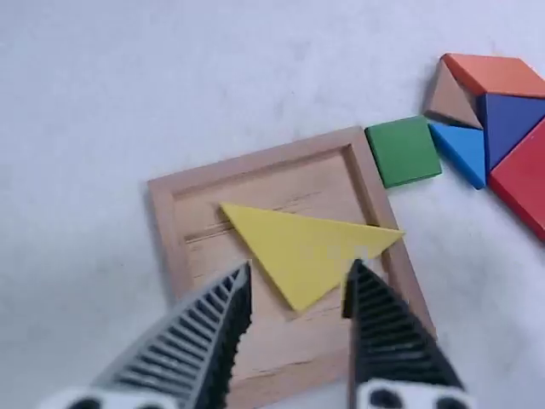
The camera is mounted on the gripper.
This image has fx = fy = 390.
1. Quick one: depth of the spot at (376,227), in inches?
7.7 in or so.
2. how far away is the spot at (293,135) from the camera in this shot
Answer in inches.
Looks like 8.0 in.
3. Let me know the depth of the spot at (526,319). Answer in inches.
About 8.0 in.
